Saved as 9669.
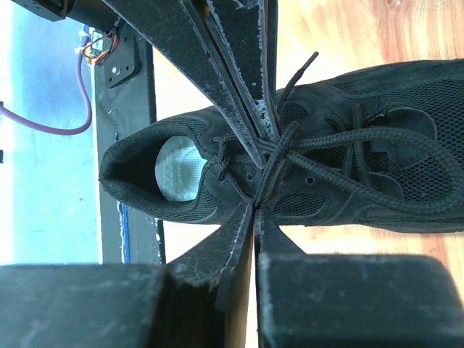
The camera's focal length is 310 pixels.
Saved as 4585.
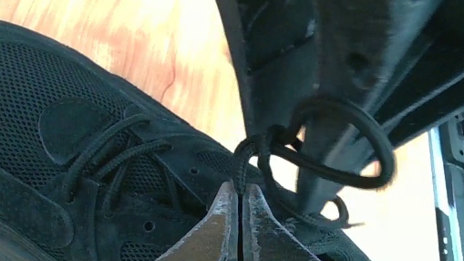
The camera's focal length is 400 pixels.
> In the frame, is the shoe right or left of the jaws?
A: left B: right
A
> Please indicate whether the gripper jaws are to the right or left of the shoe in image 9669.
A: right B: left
B
